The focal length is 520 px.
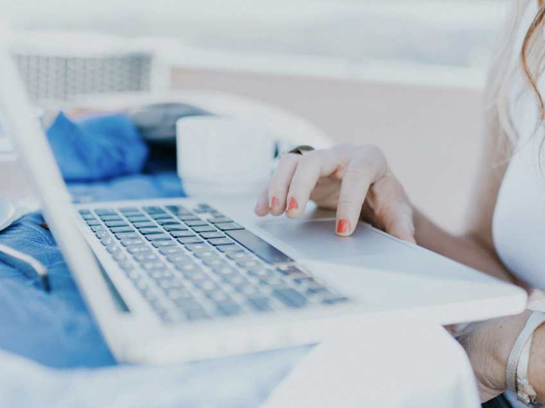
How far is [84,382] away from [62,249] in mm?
82

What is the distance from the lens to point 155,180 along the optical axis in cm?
86

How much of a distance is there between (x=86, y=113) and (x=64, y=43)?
1.36 metres

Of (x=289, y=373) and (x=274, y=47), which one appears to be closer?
(x=289, y=373)

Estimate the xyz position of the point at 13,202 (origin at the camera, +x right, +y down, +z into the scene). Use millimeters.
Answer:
(-307, -2, 623)

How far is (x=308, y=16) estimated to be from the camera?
10.4ft

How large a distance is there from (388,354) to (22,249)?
0.33m

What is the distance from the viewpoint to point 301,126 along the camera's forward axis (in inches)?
46.8

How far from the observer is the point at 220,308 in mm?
306

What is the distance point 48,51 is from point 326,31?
1.75 m

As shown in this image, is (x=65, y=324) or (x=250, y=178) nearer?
(x=65, y=324)

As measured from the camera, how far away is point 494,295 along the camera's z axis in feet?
1.15

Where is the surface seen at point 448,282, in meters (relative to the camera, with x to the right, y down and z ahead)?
(0.13, 0.06, 0.37)

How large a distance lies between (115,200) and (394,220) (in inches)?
15.1

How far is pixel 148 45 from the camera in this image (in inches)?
106

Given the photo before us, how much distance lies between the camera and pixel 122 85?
7.24 ft

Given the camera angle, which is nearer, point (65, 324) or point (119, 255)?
point (65, 324)

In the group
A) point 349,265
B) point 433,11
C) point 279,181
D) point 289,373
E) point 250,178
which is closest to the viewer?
point 289,373

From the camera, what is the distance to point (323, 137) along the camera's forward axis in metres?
1.23

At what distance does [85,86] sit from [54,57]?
143mm

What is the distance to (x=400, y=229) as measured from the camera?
1.83 feet

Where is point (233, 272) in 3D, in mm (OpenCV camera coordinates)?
(-28, 50, 375)

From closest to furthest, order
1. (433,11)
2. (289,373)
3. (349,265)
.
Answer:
(289,373), (349,265), (433,11)
